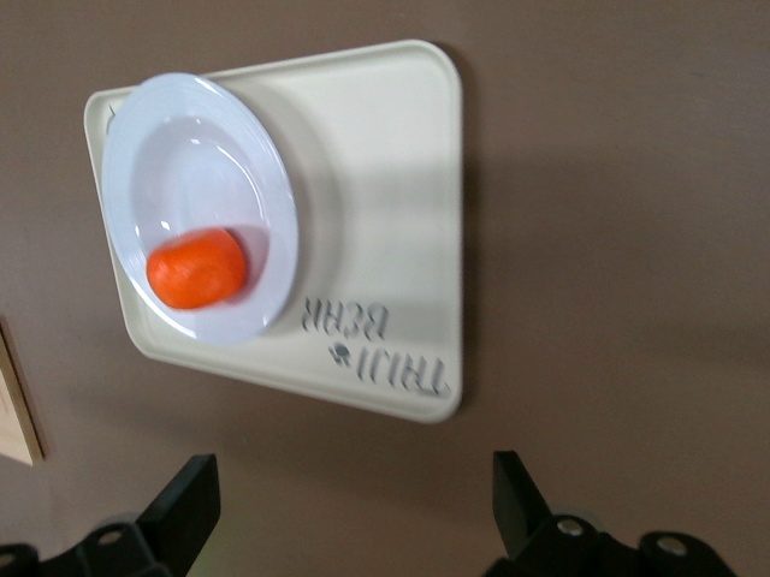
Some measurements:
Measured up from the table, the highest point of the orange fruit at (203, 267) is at 81 mm.
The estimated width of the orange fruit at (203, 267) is 74 mm.
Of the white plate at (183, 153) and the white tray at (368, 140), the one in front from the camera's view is the white tray.
